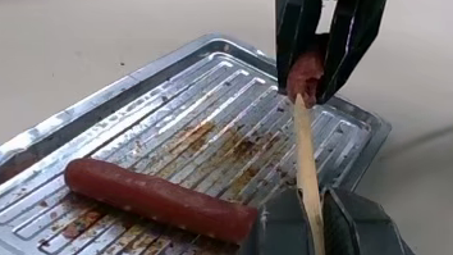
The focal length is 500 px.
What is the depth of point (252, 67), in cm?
33.5
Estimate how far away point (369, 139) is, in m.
0.296
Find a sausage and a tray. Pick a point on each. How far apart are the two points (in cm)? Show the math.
Sausage: pixel (159, 199), depth ~ 20.2 cm
Tray: pixel (198, 118), depth ~ 27.3 cm
Offset in the image plane ~ 4.1 cm
Depth offset = 27.3 - 20.2 = 7.1 cm
Distance = sqrt(offset in the image plane**2 + depth offset**2) = sqrt(4.1**2 + 7.1**2) = 8.2 cm
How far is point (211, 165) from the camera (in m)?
0.242
